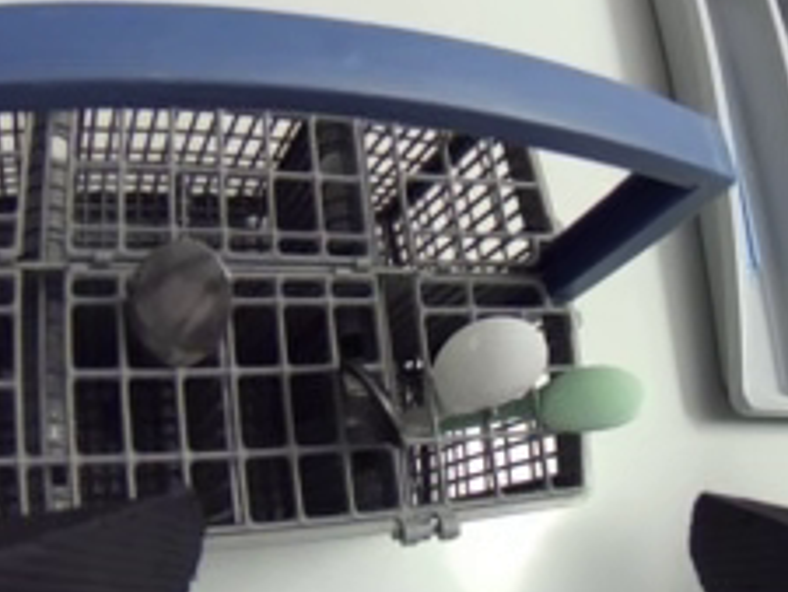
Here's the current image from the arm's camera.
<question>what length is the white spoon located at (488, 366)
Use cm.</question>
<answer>Approx. 3.4 cm.</answer>
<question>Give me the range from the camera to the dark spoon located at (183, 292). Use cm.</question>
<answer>Approx. 18.7 cm.</answer>
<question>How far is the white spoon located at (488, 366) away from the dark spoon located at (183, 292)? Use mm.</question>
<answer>Approx. 81 mm.</answer>
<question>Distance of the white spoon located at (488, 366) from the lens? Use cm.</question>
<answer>Approx. 20.9 cm.</answer>
